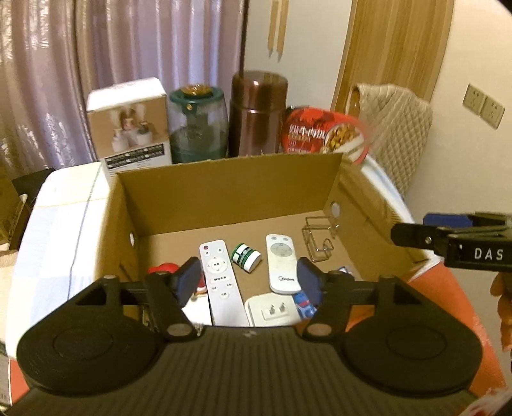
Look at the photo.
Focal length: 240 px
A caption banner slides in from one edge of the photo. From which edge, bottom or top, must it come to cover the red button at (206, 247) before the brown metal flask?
Bottom
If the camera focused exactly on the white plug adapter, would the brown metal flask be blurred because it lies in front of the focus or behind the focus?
Behind the focus
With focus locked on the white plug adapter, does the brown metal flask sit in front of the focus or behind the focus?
Behind the focus
